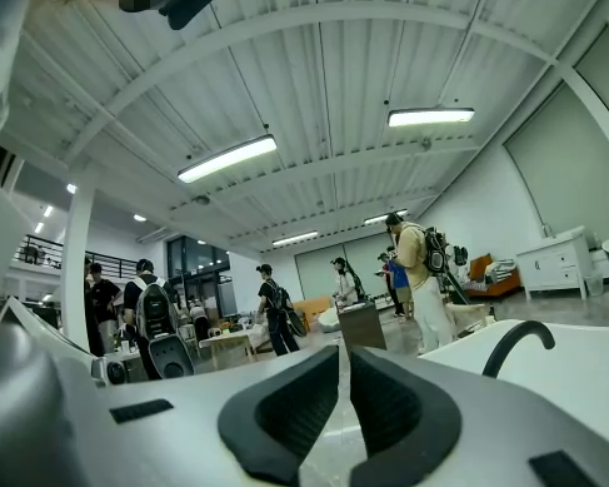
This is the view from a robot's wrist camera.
How far does the camera sit from the surface at (245, 338)?
Answer:
7.5 feet
Is the surface at (325, 279) more than 10 feet from where the picture was taken?
Answer:
yes
Checking: how far is the surface at (240, 158) from my camera right now?
Answer:
6.5 feet
Please report the distance between the lens and the surface at (364, 187).
Answer:
12.1 feet
Please determine how far apart the surface at (245, 338) and the surface at (325, 279) are.
Answer:
9.3 feet
What is the Euclidean distance between the surface at (228, 342) and the surface at (390, 159)?
Answer:
11.4 feet
